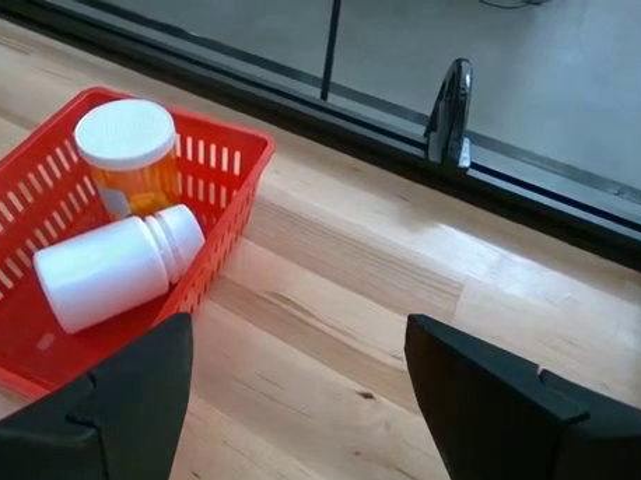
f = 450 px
Input: Sweeping sideways from the photo's centre, which direction gets you to the white bottle at pixel 109,269 before you hit the edge, right or left?
Output: Left.
Input: Should a rope on the white bottle at pixel 109,269 be pulled leftwards to centre it in the frame?
Output: No.
Input: Relative to the upright orange bottle at pixel 128,147, is steering to the right a move away from or toward it?
Output: Away from.
